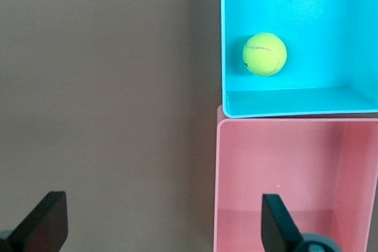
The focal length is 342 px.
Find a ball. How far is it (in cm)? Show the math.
Location: (264, 54)
Edge pixels: (242, 58), (287, 50)
Span in the image = sqrt((287 - 242)^2 + (58 - 50)^2) = 46 px
Real span ≈ 6.6 cm
Depth = focal length * real span / span in the image = 342 * 6.6 / 46 = 49.1 cm
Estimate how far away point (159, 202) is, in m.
0.61
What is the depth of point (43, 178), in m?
0.59
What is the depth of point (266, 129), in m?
0.58
